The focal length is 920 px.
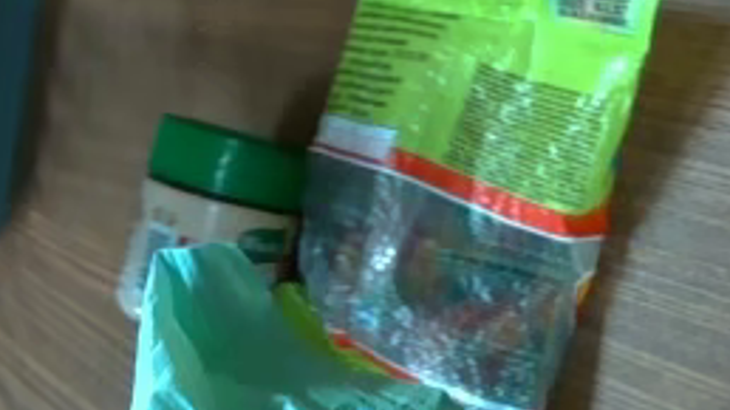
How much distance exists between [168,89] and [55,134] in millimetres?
107

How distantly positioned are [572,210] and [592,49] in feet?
0.169

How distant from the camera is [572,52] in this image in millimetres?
301

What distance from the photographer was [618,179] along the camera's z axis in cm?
30.9

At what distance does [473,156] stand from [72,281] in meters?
0.293

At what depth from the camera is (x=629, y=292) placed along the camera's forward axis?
300 mm

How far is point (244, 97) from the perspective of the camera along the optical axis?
1.468 ft

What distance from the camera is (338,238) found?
34.4cm

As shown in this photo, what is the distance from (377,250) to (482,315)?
0.156 feet

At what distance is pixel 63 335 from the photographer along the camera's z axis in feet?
1.743

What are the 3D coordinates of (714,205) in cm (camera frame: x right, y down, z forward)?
(11.2, 0.0, 28.5)

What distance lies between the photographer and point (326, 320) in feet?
1.128

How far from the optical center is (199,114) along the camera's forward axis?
0.468 meters

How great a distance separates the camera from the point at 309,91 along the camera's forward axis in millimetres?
418

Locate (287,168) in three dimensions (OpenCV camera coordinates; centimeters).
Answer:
(-2.9, -1.3, 36.8)

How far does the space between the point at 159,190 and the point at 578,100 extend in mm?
170

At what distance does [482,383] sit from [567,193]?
0.069 meters

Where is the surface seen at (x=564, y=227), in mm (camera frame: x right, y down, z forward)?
(65, 8, 295)
